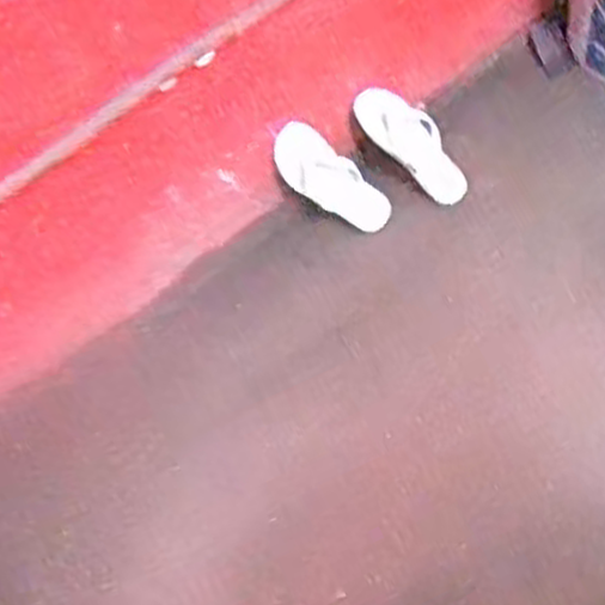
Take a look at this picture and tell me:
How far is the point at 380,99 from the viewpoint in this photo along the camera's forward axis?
1763 millimetres

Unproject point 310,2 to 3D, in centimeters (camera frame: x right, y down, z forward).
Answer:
(2.0, -48.7, 161.7)

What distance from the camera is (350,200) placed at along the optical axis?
66.48 inches

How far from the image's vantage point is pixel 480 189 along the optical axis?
2012 mm

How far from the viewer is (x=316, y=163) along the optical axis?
1614mm

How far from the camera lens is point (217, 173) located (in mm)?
1721

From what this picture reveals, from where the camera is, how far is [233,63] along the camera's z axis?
1577mm

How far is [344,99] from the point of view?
6.037 feet

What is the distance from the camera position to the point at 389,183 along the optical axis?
75.76 inches

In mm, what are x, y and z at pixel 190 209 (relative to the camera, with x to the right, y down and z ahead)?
(-201, -166, 1822)

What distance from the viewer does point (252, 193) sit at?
1.732 metres

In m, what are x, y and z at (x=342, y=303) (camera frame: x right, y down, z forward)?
(0.089, 0.005, 2.000)
